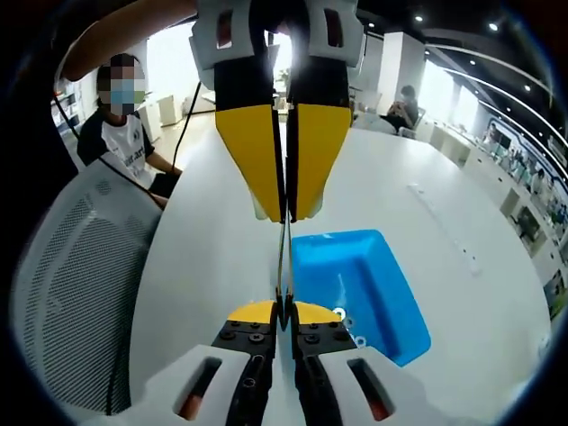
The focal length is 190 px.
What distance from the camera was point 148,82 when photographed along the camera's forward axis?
2577 millimetres

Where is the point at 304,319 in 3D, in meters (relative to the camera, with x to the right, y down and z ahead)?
(0.010, 0.053, 0.083)

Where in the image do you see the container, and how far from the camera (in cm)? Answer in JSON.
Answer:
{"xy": [356, 267], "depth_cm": 24.1}

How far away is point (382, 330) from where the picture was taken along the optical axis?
6.75 inches

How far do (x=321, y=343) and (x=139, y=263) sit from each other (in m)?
0.30

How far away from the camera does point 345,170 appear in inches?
17.63

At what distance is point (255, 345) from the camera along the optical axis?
6.2 cm

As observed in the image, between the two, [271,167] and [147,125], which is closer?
[271,167]

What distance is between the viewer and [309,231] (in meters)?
0.29

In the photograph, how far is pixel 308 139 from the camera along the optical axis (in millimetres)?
65

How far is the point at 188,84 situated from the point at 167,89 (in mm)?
480

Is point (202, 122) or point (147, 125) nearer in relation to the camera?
point (147, 125)

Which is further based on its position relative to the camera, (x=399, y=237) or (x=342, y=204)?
(x=342, y=204)

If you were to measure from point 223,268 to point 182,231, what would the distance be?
10.3 centimetres

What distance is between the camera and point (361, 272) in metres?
0.23

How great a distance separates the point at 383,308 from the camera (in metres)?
0.19

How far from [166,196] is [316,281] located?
79.0 centimetres

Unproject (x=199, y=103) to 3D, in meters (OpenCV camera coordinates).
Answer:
(-1.911, -2.485, 3.469)
